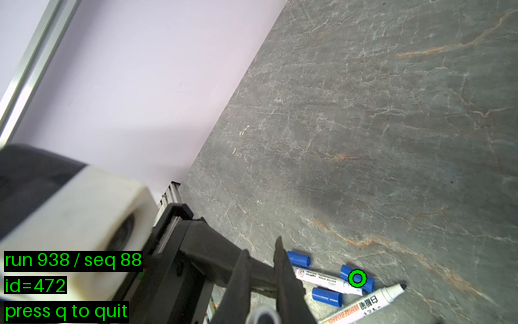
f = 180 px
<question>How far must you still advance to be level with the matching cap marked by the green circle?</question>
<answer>About 2.5 in.</answer>
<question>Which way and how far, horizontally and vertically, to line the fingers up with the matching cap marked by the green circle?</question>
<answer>4.4 in to the right and 4.9 in down.</answer>
